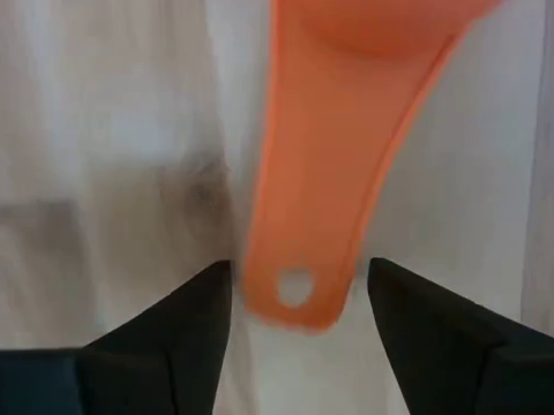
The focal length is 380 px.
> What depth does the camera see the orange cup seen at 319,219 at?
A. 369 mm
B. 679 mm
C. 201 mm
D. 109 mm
D
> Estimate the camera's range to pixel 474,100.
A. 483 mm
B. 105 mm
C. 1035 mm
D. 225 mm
B
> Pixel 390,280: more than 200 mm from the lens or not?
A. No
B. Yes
A
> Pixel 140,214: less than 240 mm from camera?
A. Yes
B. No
A
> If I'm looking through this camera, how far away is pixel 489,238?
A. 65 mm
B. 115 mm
B
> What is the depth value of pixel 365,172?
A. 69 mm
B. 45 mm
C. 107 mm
C
